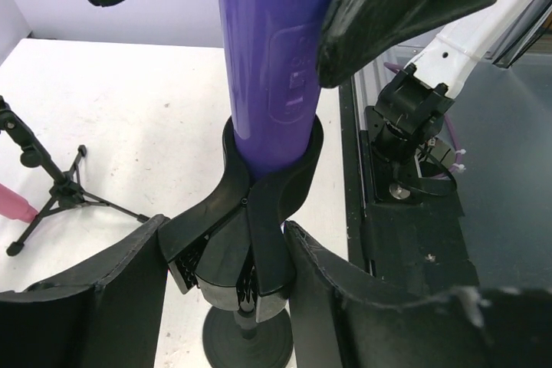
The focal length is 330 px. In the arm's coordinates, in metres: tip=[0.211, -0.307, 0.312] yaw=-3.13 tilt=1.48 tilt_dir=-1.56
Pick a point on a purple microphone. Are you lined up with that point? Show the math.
Purple microphone: at (271, 27)
Going straight down, the gripper lands at: (228, 225)
Error right in the image ≈ 0.015 m
Error up in the image ≈ 0.017 m
Image right, in the arm's axes = (cos(yaw), sin(yaw)) = (cos(-3.13), sin(-3.13)) = (-1.000, -0.012)
Image up, in the arm's axes = (-sin(yaw), cos(yaw)) = (0.012, -1.000)
Move = error right × image right + error up × image up = 0.015 × (-1.000, -0.012) + 0.017 × (0.012, -1.000) = (-0.015, -0.017) m
Target = tip + move = (0.211, -0.307) + (-0.015, -0.017) = (0.196, -0.324) m
Length of the move = √((-0.015)² + (-0.017)²) = 0.023 m
Lined up (within 0.02 m)? 0.023 ≥ 0.02, so no
